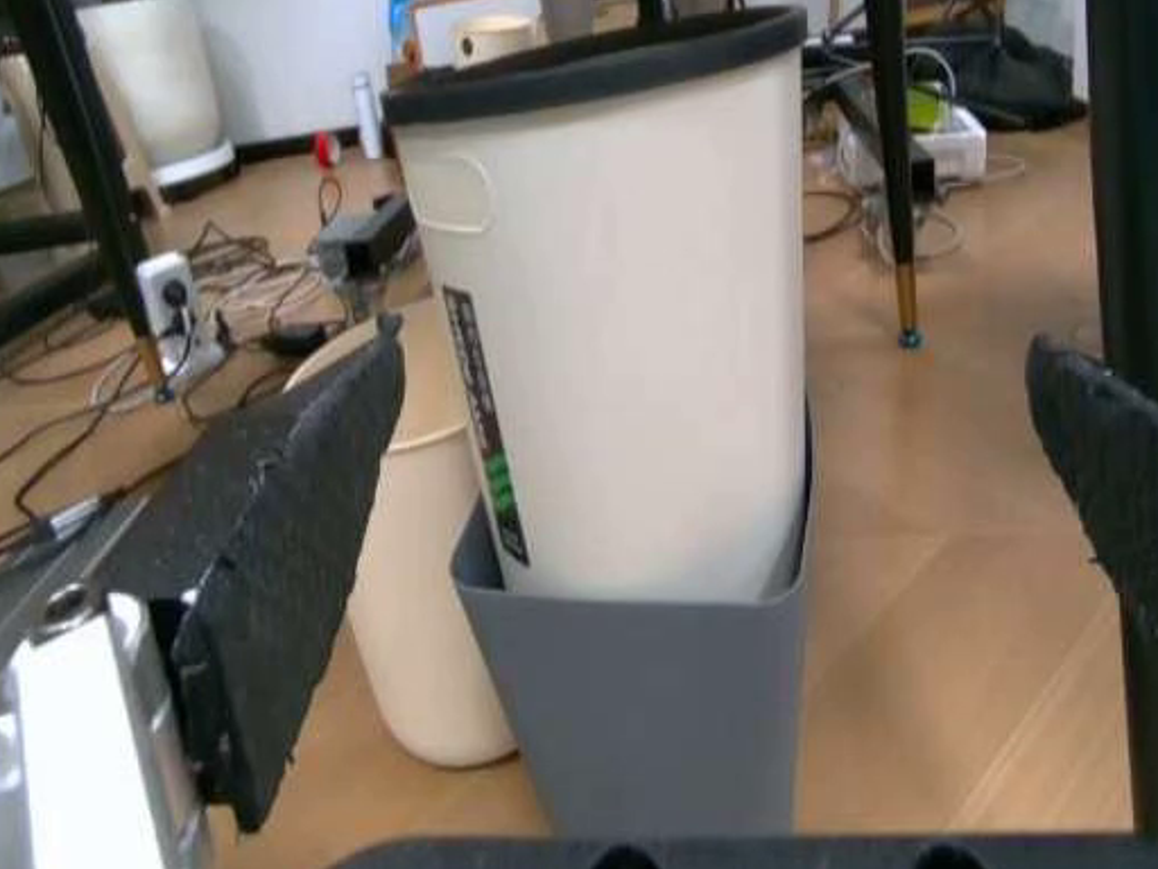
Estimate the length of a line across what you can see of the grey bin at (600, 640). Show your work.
Real size ≈ 17.8 cm
Endpoints: (478, 640), (804, 640)
Size in the image = 804 − 478 = 326 px
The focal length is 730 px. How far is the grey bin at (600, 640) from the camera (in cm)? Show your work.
Distance = focal length × real size / size in the image = 730 × 17.8 / 326 = 39.9 cm
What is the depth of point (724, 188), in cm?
32.5
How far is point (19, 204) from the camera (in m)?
2.19
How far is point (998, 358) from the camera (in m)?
0.98
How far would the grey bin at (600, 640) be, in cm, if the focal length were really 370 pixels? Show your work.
Distance = focal length × real size / size in the image = 370 × 17.8 / 326 = 20.2 cm
